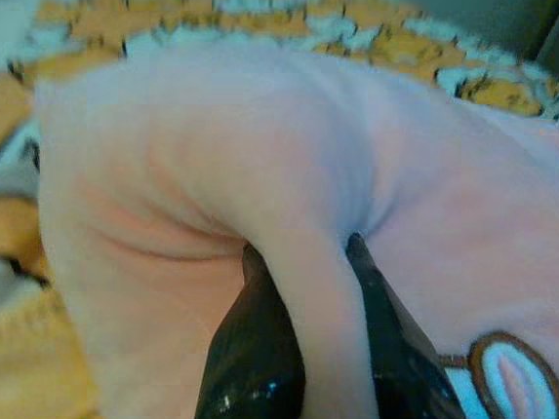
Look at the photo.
Can you tell how far pixel (479, 173) is from the camera? Round it. Tell me briefly.
Answer: The image puts pixel (479, 173) at a depth of 12 centimeters.
Check which of pixel (37, 376) and the pink fabric at (254, 165) is farther from the camera. Use a full sentence.
Answer: Between pixel (37, 376) and the pink fabric at (254, 165), the one lying at greater depth is pixel (37, 376).
How far is the pink fabric at (254, 165) located from pixel (479, 173)? Round it. Use a full sentence.
Answer: The real-world distance between the pink fabric at (254, 165) and pixel (479, 173) is approximately 8 centimeters.
Which is closest to the camera between pixel (481, 352) and pixel (89, 57)? Use a full sentence.
Answer: In the depth comparison of pixel (481, 352) and pixel (89, 57), the closer one is pixel (481, 352).
how far is it pixel (423, 136) to pixel (286, 318)
Round it. Use a full sentence.
Answer: The segment joining pixel (423, 136) and pixel (286, 318) has a length of 8 centimeters.
Could you figure out which of pixel (286, 318) and pixel (423, 136) is farther away? Use a full sentence.
Answer: Ranking pixel (286, 318) and pixel (423, 136) by depth, the farther comes out as pixel (423, 136).
Are the camera and pixel (142, 266) more than 9 centimeters apart?
Answer: yes
